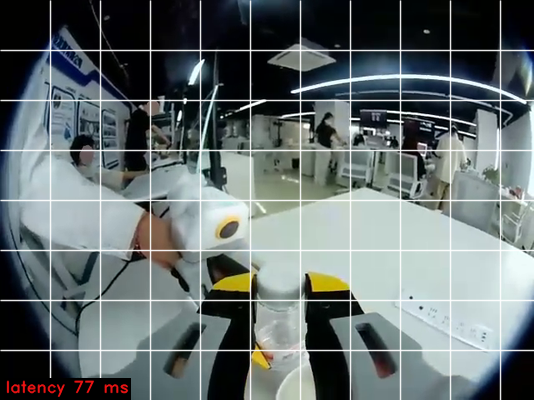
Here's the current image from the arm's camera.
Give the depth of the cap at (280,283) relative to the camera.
about 9.6 centimeters
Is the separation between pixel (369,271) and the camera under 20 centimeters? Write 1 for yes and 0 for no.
0
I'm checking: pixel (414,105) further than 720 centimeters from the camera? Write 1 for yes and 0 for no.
0
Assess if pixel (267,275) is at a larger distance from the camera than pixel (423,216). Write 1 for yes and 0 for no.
0
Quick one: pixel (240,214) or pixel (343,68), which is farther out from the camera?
pixel (343,68)
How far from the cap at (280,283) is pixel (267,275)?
about 1.0 centimeters
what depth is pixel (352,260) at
about 35.1 centimeters
